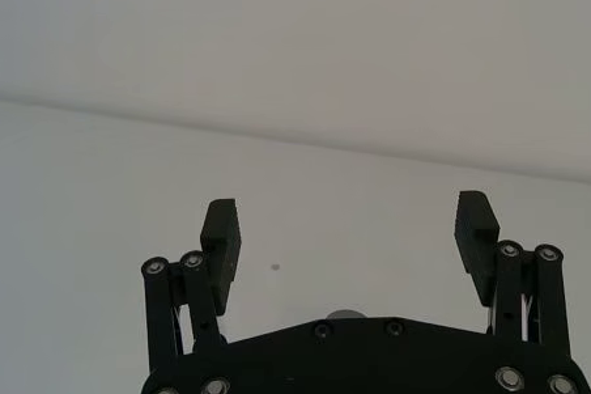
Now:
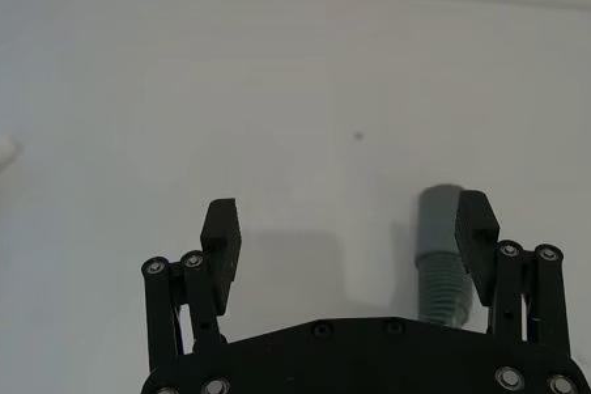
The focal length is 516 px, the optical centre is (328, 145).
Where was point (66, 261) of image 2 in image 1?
out of view
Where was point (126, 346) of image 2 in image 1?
out of view
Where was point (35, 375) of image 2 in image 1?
out of view
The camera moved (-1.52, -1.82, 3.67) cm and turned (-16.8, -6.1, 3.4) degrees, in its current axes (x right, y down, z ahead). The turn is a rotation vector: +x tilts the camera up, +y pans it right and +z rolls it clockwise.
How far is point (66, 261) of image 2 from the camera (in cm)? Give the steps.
Match in image 1: out of view, so can't triangulate
Estimated depth ≈ 29.9 cm
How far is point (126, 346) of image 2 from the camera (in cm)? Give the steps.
Match in image 1: out of view, so can't triangulate
Estimated depth ≈ 26.4 cm
